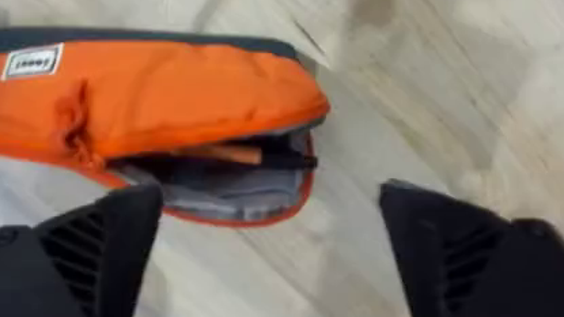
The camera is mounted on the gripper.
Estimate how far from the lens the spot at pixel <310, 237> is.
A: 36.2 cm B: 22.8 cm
A
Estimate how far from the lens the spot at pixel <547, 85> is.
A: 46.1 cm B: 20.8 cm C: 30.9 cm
C
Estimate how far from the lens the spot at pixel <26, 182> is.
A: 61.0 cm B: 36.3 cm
B
